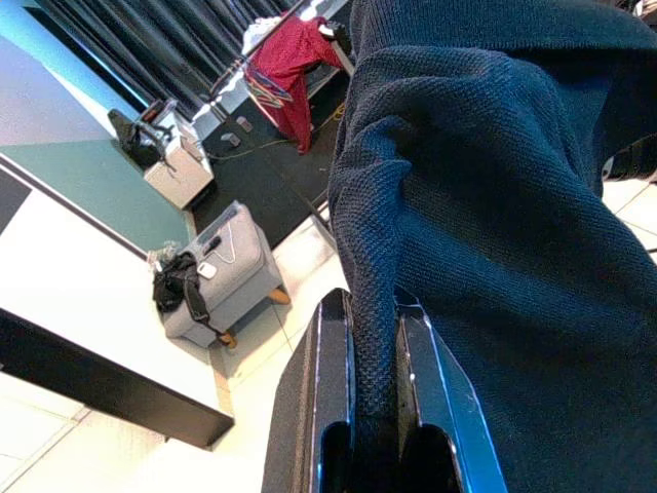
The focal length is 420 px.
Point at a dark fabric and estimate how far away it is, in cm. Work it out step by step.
Pixel: (491, 107)
Endpoints: (339, 246), (641, 246)
Apparent size = 641 - 339 = 302 px
Real size ≈ 6.9 cm
Depth = focal length * real size / apparent size = 420 * 6.9 / 302 = 9.6 cm
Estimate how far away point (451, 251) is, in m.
0.103
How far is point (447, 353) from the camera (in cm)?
7.2
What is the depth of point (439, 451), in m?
0.061
